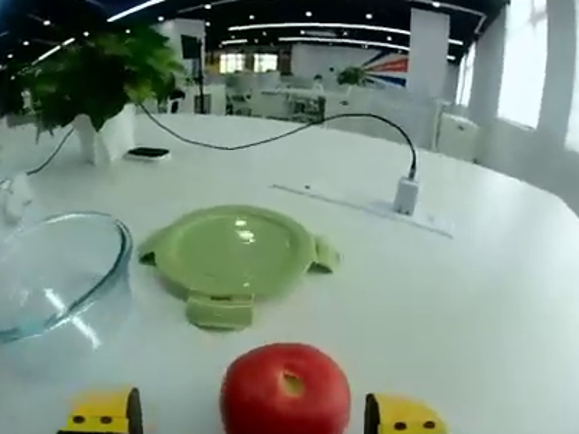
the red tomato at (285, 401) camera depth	11.5 centimetres
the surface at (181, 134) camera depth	87.9 centimetres
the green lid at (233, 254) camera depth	30.5 centimetres
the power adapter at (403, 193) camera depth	43.5 centimetres
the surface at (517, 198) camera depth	62.6 centimetres
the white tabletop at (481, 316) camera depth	25.0 centimetres
